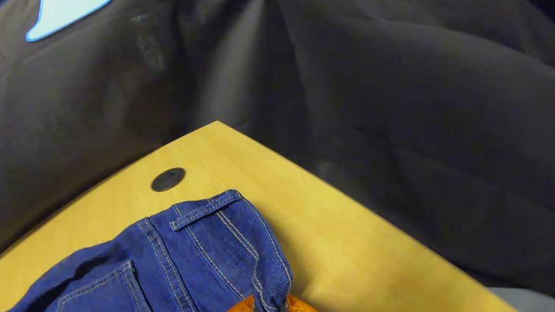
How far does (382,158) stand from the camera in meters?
0.58

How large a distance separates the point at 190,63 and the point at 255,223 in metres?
0.40

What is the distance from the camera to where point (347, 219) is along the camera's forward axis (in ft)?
0.71

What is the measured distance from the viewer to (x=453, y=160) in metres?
0.43

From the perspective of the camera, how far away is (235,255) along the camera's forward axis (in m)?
0.17

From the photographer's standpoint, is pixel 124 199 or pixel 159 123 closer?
pixel 124 199

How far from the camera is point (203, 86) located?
47.0 centimetres

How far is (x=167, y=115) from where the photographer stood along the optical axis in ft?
1.42

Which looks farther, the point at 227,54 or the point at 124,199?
the point at 227,54

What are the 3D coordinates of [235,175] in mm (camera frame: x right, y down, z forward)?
(-55, 29, 308)

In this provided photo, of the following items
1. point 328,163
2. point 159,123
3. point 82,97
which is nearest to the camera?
point 82,97

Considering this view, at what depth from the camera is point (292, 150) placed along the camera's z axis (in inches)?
28.12

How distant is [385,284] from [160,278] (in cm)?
18.7

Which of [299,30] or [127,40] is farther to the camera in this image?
[299,30]

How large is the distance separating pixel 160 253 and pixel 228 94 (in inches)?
16.65

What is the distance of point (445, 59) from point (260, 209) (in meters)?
0.47

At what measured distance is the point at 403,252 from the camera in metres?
0.17

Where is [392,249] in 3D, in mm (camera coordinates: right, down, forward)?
(101, 87, 176)

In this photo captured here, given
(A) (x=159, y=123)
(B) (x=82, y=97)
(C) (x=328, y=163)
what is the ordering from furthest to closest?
(C) (x=328, y=163) → (A) (x=159, y=123) → (B) (x=82, y=97)

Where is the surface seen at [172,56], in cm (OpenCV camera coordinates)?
(-19.3, -22.6, 39.4)

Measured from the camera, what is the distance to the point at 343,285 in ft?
0.51

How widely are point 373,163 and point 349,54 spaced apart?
32.0 centimetres

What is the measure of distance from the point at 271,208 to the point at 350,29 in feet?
1.52
